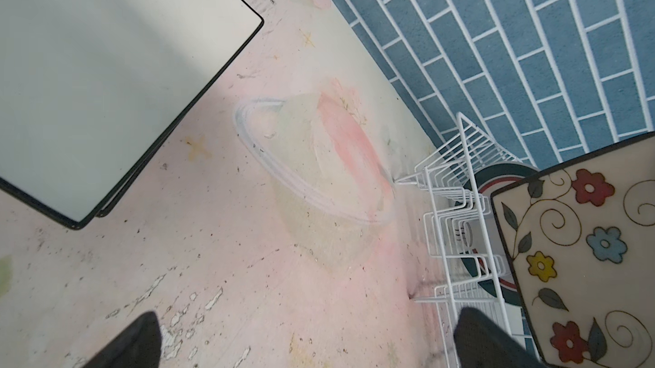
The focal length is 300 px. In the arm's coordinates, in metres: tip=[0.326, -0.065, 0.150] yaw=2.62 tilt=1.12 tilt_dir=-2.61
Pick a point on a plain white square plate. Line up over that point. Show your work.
Plain white square plate: pixel (48, 28)
Going straight down, the gripper lands at: (131, 313)
Error right in the image ~ -0.083 m
Error up in the image ~ 0.130 m
Image right, in the arm's axes = (cos(yaw), sin(yaw)) = (cos(2.62), sin(2.62)) = (-0.867, 0.498)
Image up, in the arm's axes = (-sin(yaw), cos(yaw)) = (-0.498, -0.867)
Move = error right * image right + error up * image up = -0.083 * (-0.867, 0.498) + 0.130 * (-0.498, -0.867) = (0.007, -0.154) m
Target = tip + move = (0.326, -0.065) + (0.007, -0.154) = (0.333, -0.219) m
Distance to move = sqrt(0.007**2 + (-0.154)**2) = 0.154 m
Lined up already (within 0.02 m)? 0.154 >= 0.02, so no
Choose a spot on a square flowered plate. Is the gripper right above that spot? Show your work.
Square flowered plate: pixel (620, 258)
Going straight down, the gripper lands at: (131, 313)
Error right in the image ~ 0.437 m
Error up in the image ~ 0.044 m
Image right, in the arm's axes = (cos(yaw), sin(yaw)) = (cos(2.62), sin(2.62)) = (-0.867, 0.498)
Image up, in the arm's axes = (-sin(yaw), cos(yaw)) = (-0.498, -0.867)
Move = error right * image right + error up * image up = 0.437 * (-0.867, 0.498) + 0.044 * (-0.498, -0.867) = (-0.401, 0.179) m
Target = tip + move = (0.326, -0.065) + (-0.401, 0.179) = (-0.075, 0.114) m
Distance to move = sqrt((-0.401)**2 + 0.179**2) = 0.439 m
Lined up (within 0.02 m)? 0.439 >= 0.02, so no
